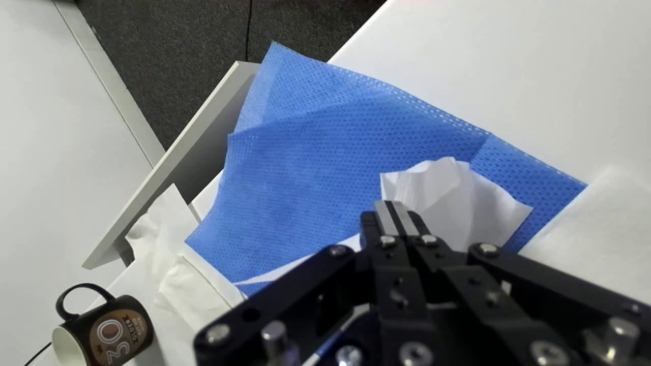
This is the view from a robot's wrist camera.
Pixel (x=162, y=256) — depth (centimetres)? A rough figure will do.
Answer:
~44 cm
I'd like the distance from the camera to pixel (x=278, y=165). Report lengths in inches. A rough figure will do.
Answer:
~12 in
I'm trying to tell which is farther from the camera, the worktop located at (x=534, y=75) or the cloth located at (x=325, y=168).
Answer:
the cloth
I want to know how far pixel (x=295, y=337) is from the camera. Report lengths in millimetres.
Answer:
~97 mm
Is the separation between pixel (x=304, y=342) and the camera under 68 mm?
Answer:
no
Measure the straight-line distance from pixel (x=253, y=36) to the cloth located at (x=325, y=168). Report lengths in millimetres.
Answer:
~1269 mm
